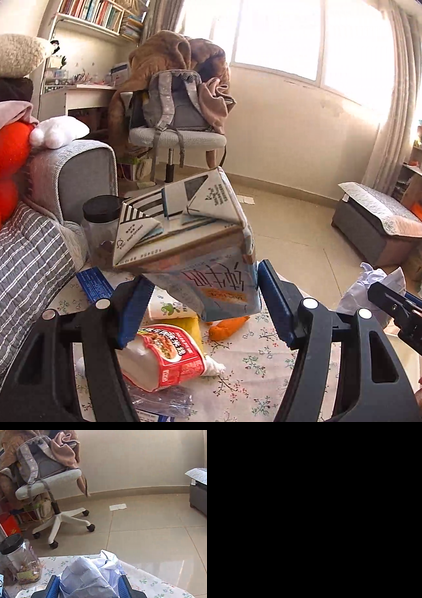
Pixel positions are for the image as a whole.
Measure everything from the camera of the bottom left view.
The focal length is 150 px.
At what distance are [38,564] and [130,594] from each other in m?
0.464

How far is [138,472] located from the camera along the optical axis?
5.290ft

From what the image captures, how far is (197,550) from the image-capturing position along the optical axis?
75.5 cm

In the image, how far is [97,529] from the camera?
1.168 metres

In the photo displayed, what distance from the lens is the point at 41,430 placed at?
100.2 cm

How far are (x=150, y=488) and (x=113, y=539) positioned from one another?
0.927 meters

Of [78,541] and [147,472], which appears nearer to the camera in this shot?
[78,541]

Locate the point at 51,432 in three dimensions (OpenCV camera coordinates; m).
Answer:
(-0.413, -0.718, 1.069)

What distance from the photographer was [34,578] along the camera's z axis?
16.44 inches

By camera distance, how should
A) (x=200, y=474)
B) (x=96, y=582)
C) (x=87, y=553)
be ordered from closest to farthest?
(x=96, y=582), (x=87, y=553), (x=200, y=474)

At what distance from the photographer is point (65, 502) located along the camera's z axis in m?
1.858

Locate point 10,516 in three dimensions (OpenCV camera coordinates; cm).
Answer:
(-84.5, -1.5, 116.7)

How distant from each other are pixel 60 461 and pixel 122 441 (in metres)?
0.838

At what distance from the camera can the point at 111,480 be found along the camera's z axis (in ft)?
5.577

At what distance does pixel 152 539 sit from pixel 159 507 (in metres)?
0.496

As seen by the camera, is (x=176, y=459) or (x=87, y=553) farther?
(x=176, y=459)

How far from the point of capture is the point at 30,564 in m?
0.413

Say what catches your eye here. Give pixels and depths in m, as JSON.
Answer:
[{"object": "crumpled paper wad", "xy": [92, 597], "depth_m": 0.096}]
